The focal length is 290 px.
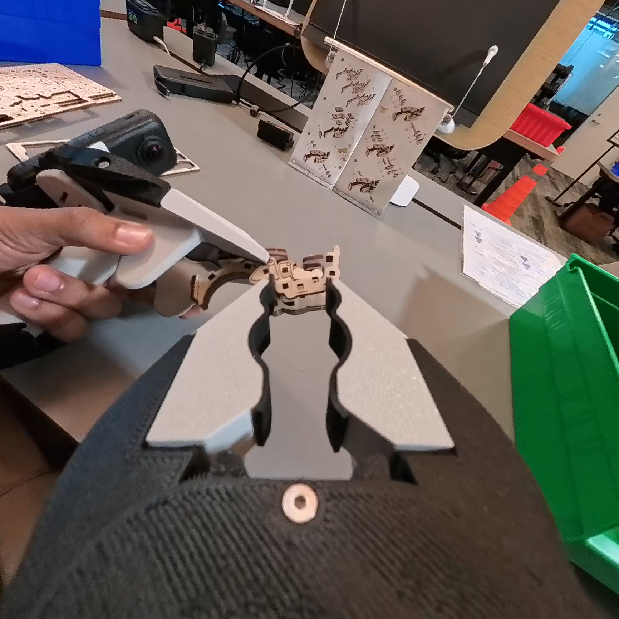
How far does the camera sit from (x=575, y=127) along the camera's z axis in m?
4.590

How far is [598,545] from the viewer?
0.174 metres

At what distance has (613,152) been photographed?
13.117ft

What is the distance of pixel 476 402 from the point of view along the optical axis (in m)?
0.074

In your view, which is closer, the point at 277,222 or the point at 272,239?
the point at 272,239

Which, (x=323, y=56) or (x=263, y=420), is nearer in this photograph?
(x=263, y=420)

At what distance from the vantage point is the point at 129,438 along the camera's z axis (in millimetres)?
63

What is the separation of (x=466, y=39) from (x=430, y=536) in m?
0.545

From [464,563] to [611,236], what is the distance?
18.509ft

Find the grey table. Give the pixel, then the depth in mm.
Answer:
(386,243), 419 mm

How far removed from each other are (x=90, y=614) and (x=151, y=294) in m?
0.178

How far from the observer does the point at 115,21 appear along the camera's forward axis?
614 millimetres

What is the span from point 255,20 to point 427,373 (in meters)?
2.576

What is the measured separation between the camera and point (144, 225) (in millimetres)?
154

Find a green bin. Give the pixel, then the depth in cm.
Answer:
(582, 388), 23.0 cm

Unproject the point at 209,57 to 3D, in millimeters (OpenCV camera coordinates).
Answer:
(-229, -571, 632)

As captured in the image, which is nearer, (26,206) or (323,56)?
(26,206)

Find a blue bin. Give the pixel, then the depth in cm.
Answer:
[25,9], 35.1 cm

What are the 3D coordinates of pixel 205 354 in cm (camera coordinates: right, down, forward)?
(-3.2, 1.3, 8.5)

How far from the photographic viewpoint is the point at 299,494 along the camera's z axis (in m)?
0.053

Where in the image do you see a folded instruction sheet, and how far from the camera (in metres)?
(367, 128), 0.424 metres
